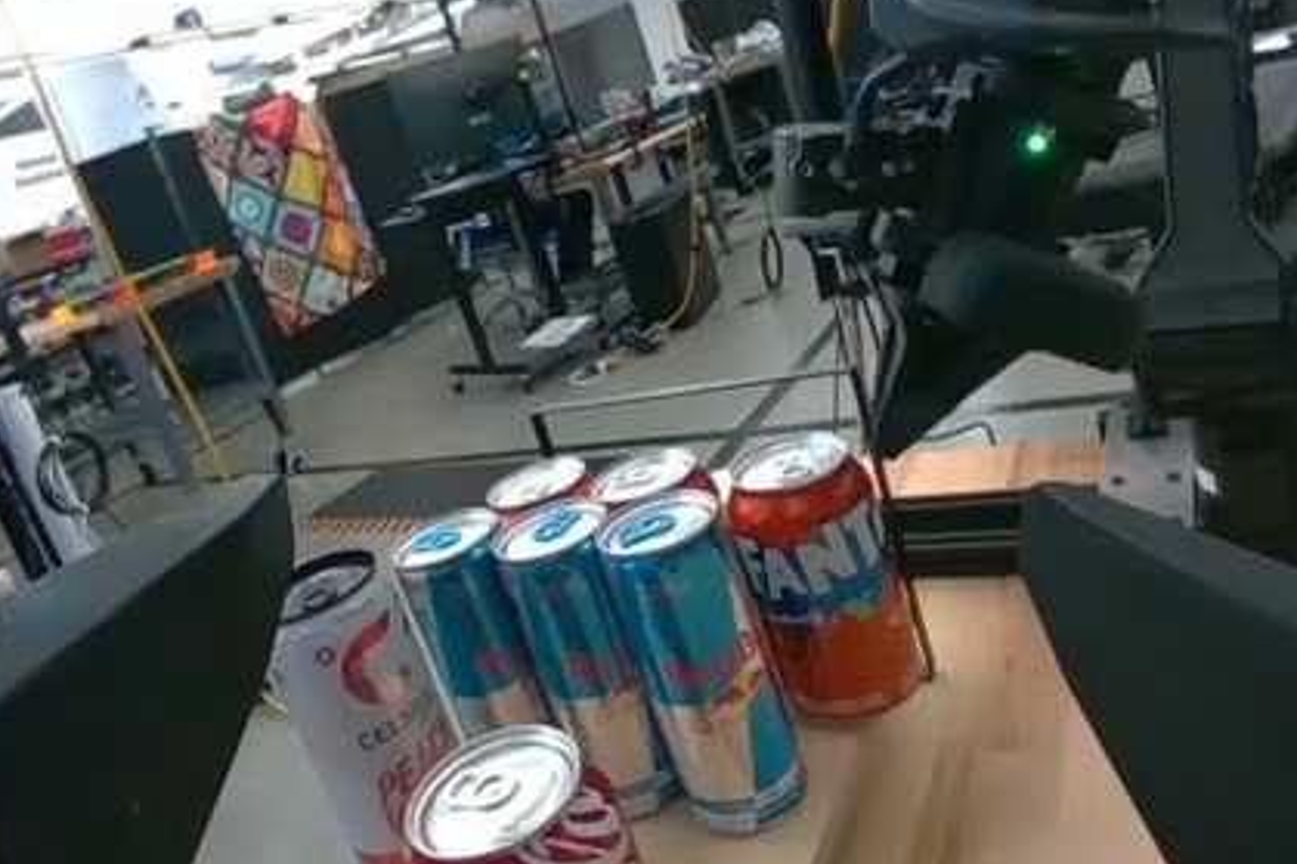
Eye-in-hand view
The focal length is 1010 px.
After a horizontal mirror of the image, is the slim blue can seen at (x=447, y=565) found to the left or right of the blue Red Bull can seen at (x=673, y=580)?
right
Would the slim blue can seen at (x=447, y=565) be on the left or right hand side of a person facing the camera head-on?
right
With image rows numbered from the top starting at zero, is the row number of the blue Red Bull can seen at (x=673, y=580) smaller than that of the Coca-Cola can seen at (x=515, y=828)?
yes
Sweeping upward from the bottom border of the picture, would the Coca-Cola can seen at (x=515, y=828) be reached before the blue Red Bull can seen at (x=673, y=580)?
yes
